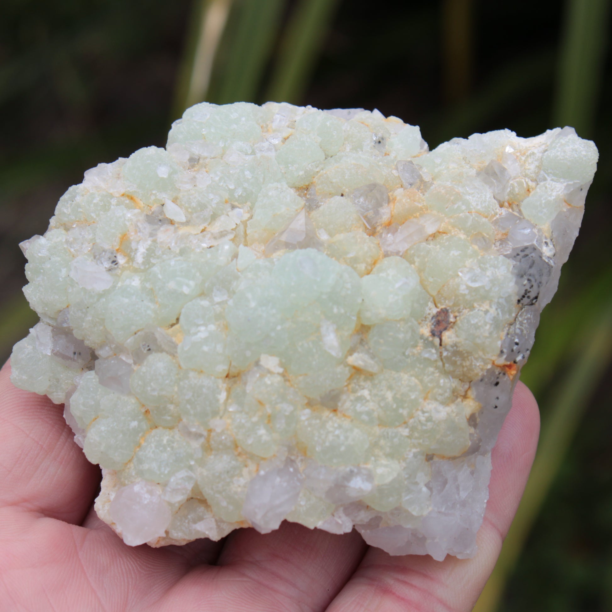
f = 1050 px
Camera distance of the clear quartz point near (295,236)?
Answer:
6.5 inches
How far is the point at (307,168) to the clear quartz point near (295,236)?
Answer:
0.6 inches
is the mineral specimen near (298,321) further away than 10 inches from cam
Answer:
No
How far are the mineral specimen near (298,321) and the point at (313,395) from each other?
Answer:
0.5 inches
